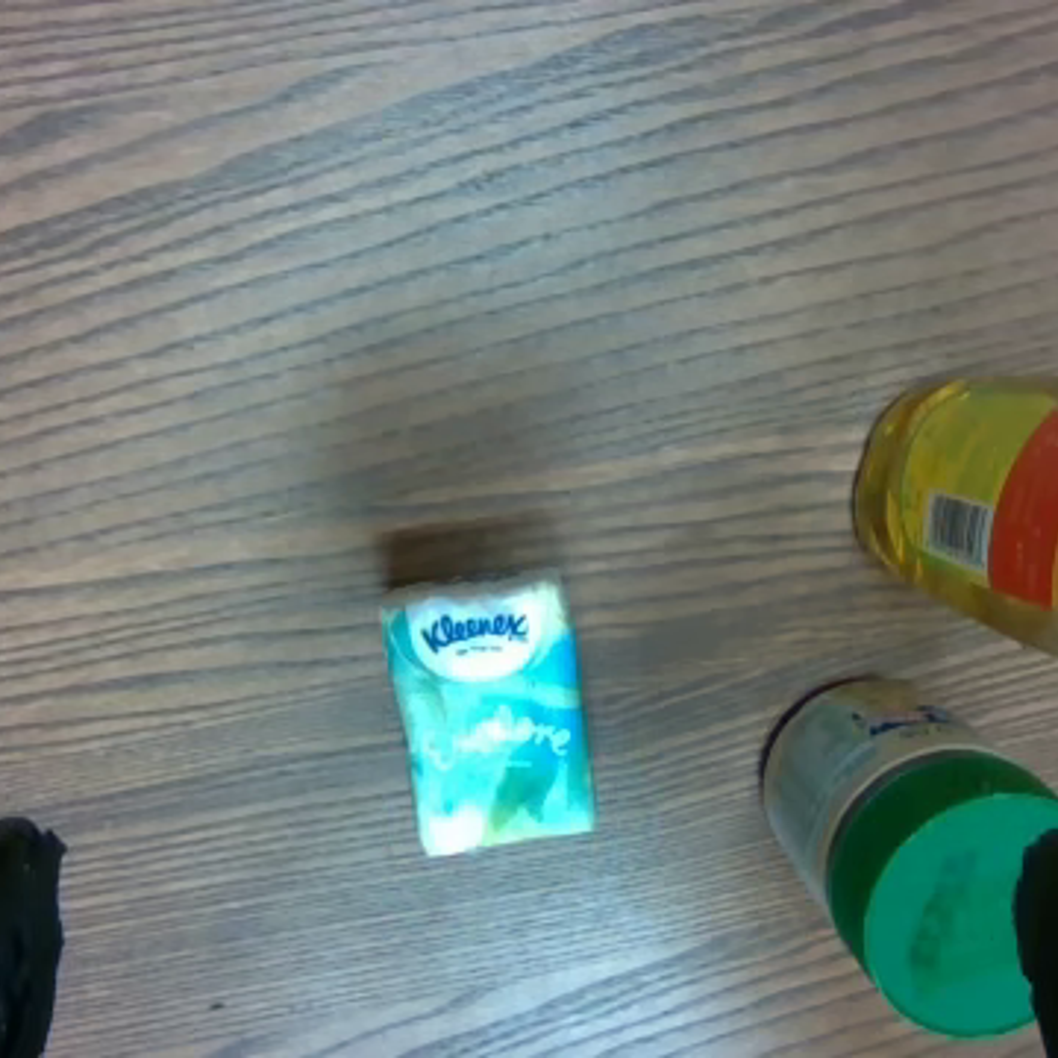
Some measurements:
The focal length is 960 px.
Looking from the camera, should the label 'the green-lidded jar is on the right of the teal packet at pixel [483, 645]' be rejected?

no

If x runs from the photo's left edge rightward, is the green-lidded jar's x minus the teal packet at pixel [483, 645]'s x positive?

yes

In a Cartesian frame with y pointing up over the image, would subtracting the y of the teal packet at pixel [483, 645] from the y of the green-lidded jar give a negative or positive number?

negative

